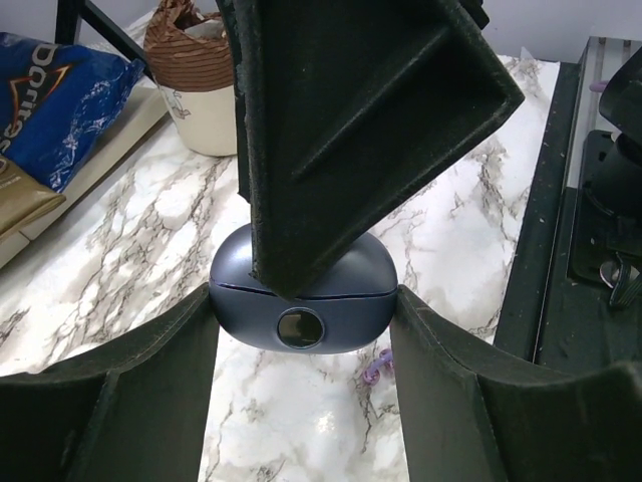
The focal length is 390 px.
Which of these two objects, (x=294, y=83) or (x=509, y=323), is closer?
(x=294, y=83)

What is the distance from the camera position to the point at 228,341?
1.030 ft

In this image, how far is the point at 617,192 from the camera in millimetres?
329

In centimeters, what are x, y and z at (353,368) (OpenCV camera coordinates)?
(2.2, 9.1, 29.3)

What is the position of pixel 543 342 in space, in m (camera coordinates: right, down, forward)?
(0.165, 0.073, 0.293)

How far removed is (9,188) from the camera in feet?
1.172

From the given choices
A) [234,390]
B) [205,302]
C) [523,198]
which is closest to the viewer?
[205,302]

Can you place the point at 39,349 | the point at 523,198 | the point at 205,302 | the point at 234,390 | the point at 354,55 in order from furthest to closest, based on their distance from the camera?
the point at 523,198 > the point at 39,349 > the point at 234,390 > the point at 205,302 > the point at 354,55

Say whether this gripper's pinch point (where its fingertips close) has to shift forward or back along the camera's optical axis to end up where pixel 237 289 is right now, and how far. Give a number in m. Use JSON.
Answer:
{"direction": "back", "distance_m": 0.028}

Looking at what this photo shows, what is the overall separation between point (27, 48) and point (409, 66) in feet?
1.745

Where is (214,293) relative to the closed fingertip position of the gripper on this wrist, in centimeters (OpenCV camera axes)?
(-3.0, -0.3, -2.0)

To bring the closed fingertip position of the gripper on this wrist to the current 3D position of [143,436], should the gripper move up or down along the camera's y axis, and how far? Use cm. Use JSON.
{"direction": "down", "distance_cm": 2.1}

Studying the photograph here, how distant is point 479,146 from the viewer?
428 mm

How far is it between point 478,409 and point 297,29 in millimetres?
82

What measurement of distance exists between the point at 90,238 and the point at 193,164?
0.134 meters

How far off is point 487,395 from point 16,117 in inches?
21.53

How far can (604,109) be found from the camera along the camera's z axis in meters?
0.297

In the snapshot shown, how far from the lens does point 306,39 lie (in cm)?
8.5

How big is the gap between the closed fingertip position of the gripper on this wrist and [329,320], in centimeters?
2.8

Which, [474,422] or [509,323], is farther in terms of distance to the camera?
[509,323]

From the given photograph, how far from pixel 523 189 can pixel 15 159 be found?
1.694ft

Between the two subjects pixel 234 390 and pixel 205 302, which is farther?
pixel 234 390

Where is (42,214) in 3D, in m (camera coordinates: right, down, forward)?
(-0.258, -0.029, 0.357)

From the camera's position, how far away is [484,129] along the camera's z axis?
89 millimetres

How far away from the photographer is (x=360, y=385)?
0.933 feet

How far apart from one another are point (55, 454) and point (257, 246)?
0.061 meters

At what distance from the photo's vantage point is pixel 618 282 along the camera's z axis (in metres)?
0.307
